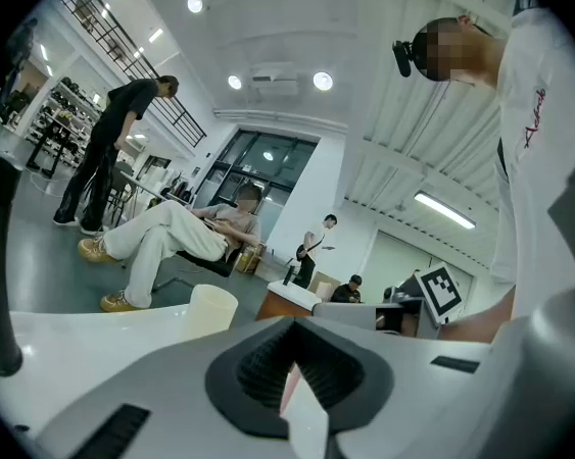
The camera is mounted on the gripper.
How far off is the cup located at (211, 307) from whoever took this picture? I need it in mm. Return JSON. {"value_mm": 228}
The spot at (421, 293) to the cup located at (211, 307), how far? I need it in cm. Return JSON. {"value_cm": 30.1}
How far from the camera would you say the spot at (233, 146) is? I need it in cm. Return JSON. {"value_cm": 542.5}
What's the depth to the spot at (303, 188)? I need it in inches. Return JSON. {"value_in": 156.2}
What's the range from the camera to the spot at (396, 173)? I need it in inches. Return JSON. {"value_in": 81.8}
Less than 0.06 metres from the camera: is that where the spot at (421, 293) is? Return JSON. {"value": false}
